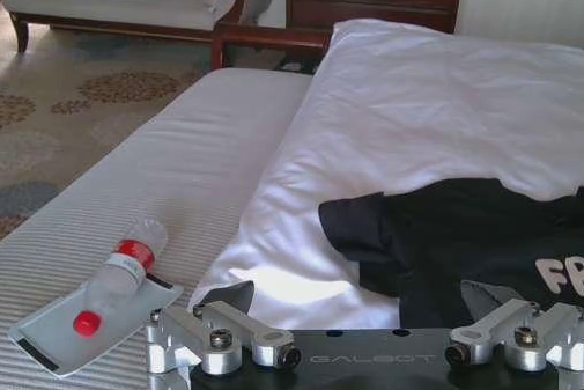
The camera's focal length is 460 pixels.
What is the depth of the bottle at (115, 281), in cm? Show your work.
True size ≈ 21.0 cm
Edge pixels: (76, 331), (161, 224)
Apparent size = √((161 − 76)² + (331 − 224)²) = 137 px
Depth = focal length × true size / apparent size = 460 × 21.0 / 137 = 70.5 cm
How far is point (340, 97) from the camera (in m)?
1.024
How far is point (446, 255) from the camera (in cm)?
51.2
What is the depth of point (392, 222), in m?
0.525
